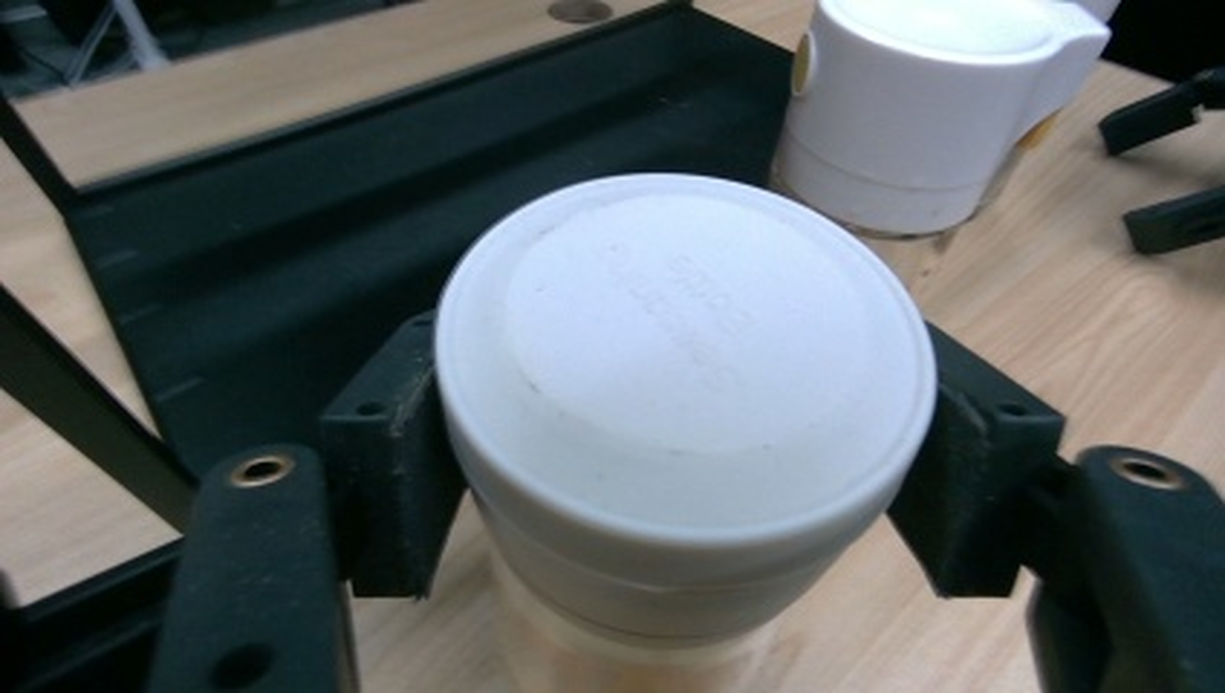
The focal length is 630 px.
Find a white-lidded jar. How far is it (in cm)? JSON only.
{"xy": [686, 368], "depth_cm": 7.3}
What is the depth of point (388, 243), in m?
0.265
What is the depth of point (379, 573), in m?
0.078
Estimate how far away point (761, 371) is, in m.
0.073
